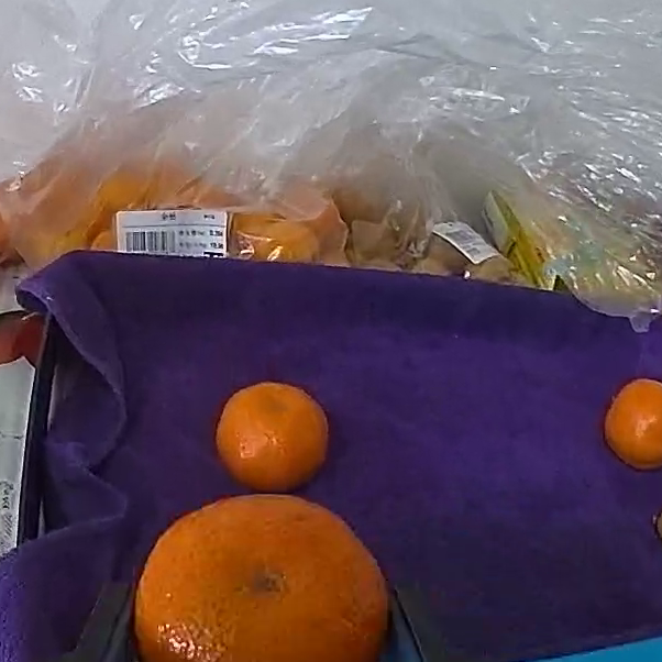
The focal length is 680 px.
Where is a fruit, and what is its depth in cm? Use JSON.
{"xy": [647, 417], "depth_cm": 28.3}
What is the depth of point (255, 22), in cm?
16.6
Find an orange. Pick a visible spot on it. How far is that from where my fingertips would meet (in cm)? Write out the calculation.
Where the fingertips would meet: at (261, 606), depth ≈ 13.1 cm
Orange: at (262, 600), depth ≈ 9.8 cm
Forward = object depth - fingertip depth = 9.8 - 13.1 = -3.3 cm
Right of the fingertips ≈ 0.0 cm
Down from the fingertips ≈ -1.0 cm
Straight-line distance = sqrt(forward^2 + right^2 + down^2) = sqrt((-3.3)^2 + 0.0^2 + (-1.0)^2) = 3.4 cm
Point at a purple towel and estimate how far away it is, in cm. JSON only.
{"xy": [470, 466], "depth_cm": 28.4}
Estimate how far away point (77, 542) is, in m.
0.199
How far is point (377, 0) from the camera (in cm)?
14.9
